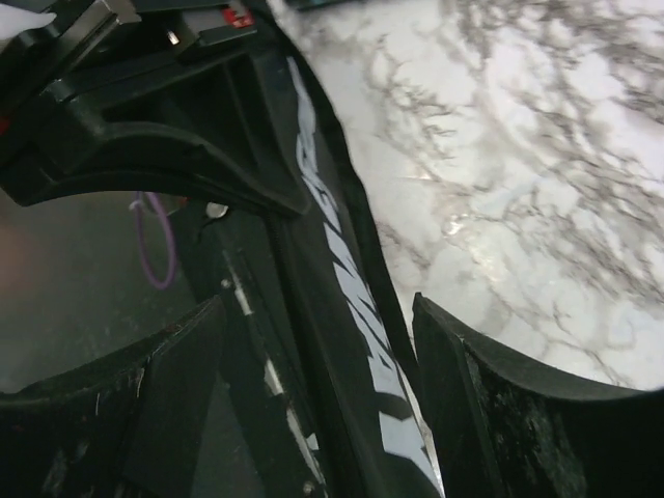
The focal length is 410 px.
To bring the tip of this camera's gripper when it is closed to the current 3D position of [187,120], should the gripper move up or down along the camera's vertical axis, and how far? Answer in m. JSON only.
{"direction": "up", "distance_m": 0.065}

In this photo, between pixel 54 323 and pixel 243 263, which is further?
pixel 54 323

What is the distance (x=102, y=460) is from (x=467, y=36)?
1.745 feet

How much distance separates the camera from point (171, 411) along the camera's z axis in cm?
9.6

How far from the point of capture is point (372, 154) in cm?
47.4

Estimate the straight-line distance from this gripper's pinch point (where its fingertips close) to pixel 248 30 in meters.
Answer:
0.11

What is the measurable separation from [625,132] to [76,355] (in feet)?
2.29

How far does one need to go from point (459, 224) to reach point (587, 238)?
11.7cm

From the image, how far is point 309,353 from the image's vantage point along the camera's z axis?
0.550ft

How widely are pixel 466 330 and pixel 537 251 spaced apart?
0.32 metres

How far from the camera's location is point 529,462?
0.06 meters

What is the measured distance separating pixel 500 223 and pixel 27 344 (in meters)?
0.65

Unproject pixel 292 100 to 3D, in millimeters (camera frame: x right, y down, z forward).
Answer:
(-27, -96, 257)

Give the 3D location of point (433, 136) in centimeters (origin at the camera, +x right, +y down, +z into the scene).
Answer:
(11.0, -12.8, 45.5)

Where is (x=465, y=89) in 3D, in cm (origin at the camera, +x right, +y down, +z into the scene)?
(14.7, -18.2, 45.6)

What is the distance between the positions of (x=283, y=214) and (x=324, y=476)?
316 millimetres

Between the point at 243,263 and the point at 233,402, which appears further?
the point at 243,263

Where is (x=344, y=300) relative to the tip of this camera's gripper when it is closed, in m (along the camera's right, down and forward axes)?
(0.011, 0.004, 0.051)

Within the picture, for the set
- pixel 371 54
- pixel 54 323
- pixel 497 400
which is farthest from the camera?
pixel 54 323

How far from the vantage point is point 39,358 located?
0.56 m

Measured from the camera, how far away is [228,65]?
161 mm

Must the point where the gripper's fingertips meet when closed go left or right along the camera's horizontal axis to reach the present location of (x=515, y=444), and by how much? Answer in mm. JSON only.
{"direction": "right", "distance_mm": 34}

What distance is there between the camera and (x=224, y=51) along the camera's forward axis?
15.6cm

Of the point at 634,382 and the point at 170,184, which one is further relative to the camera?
the point at 634,382

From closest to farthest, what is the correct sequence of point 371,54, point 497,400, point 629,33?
1. point 497,400
2. point 629,33
3. point 371,54

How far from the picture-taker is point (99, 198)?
1.985ft

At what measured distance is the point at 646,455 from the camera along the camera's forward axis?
0.135ft
